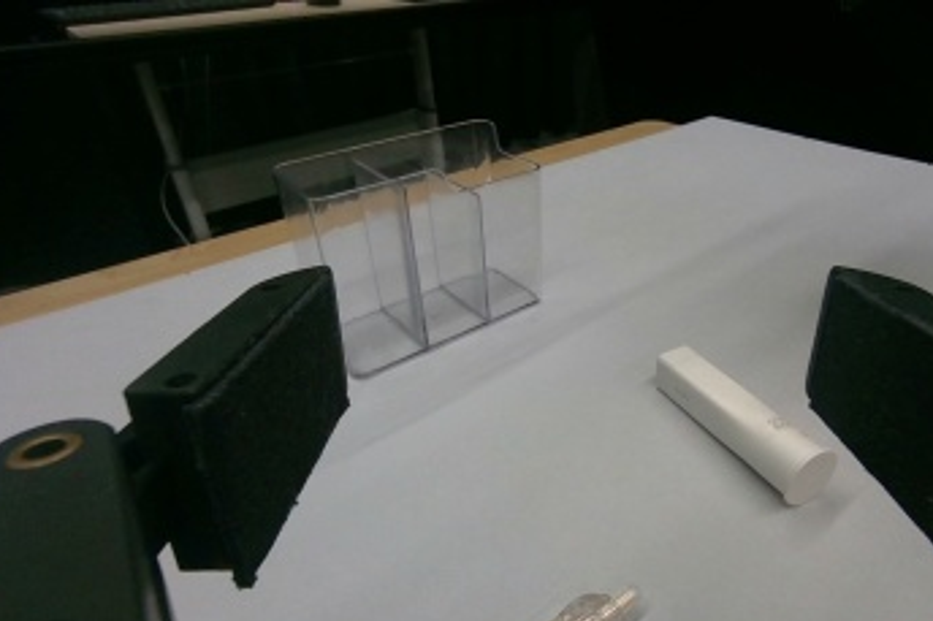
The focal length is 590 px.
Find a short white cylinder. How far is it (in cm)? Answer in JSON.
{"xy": [747, 421], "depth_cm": 24.9}
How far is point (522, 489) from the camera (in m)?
0.249
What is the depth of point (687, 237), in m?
0.451
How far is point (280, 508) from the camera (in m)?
0.079
